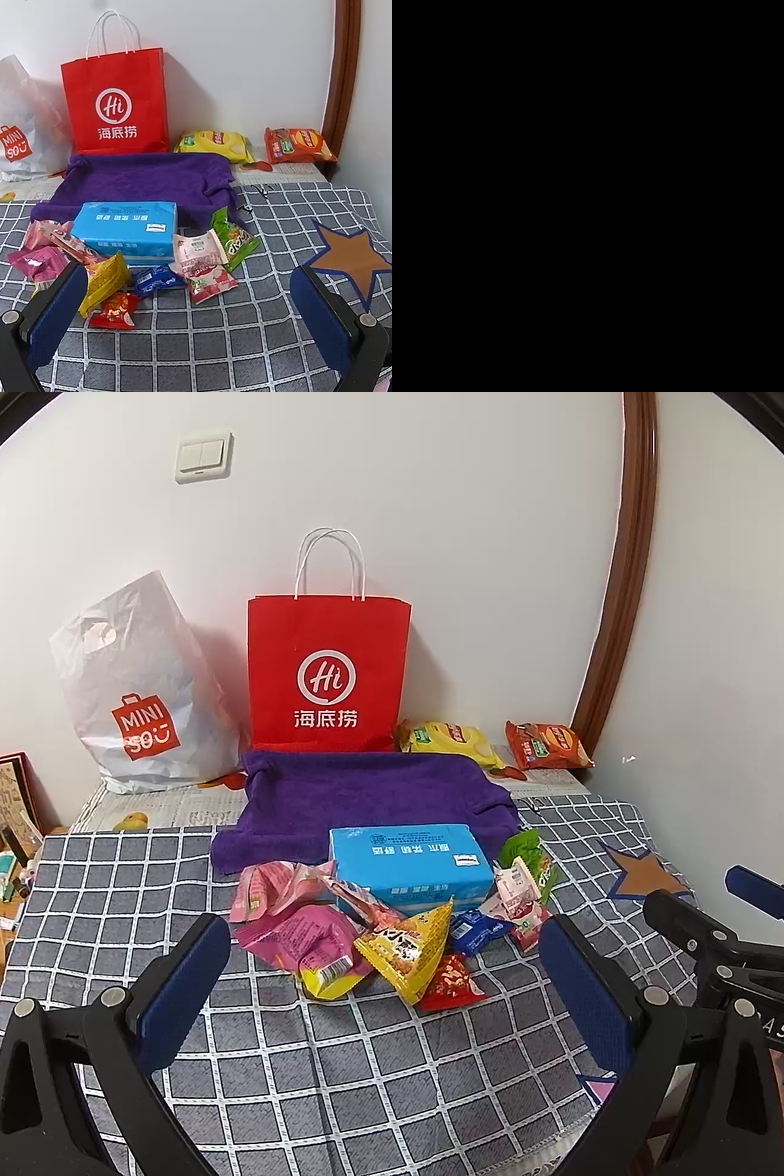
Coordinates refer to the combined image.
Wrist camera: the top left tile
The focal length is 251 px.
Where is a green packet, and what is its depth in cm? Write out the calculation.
Position in the image: (234, 239)
Edges: (211, 223), (245, 257)
Apparent size = √((245 - 211)² + (257 - 223)²) = 48 px
Real size ≈ 7.3 cm
Depth = focal length × real size / apparent size = 251 × 7.3 / 48 = 38.2 cm
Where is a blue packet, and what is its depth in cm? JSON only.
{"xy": [157, 279], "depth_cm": 30.7}
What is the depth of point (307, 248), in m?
0.36
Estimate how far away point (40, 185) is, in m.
0.54
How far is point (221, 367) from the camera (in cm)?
23.0
